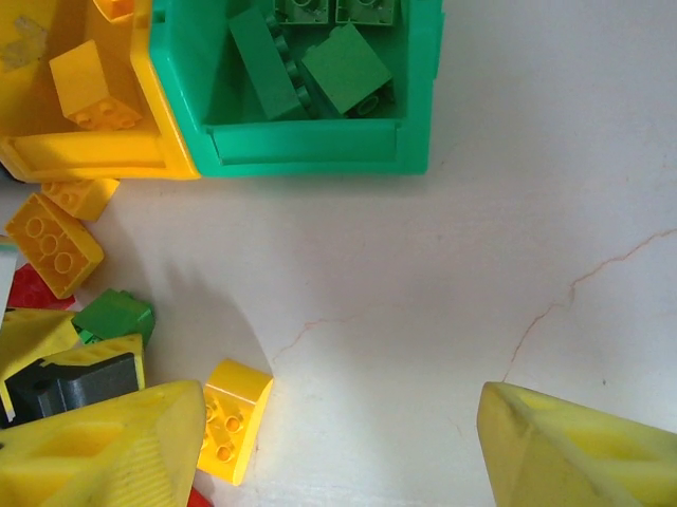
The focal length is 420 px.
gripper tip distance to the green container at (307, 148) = 5.5 in
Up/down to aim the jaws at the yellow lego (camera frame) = Down
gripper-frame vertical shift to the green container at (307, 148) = 1.1 in up
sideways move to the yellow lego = 2.2 in left
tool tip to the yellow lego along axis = 3.3 in
